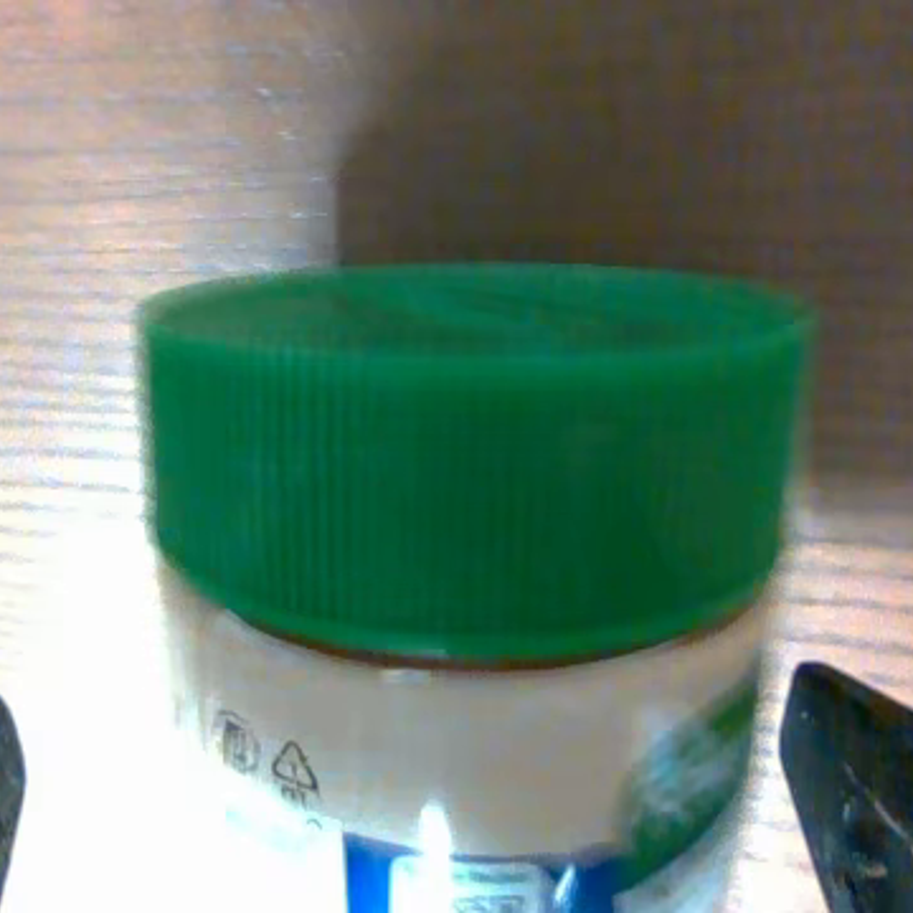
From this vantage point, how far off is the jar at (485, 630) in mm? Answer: ~67 mm
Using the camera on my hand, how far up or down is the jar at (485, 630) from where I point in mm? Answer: 30 mm up
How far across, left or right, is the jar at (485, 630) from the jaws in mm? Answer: 9 mm to the right
